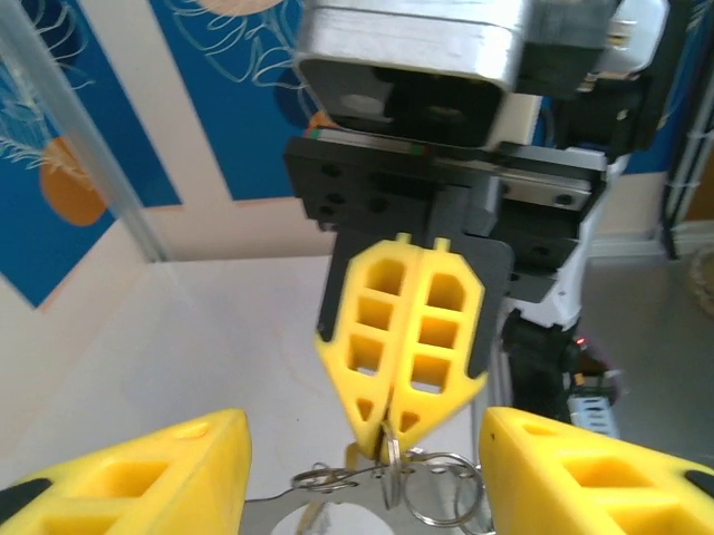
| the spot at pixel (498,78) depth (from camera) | 77 mm |
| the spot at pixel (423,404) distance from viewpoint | 122 mm |
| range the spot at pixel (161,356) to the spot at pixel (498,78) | 814 mm |
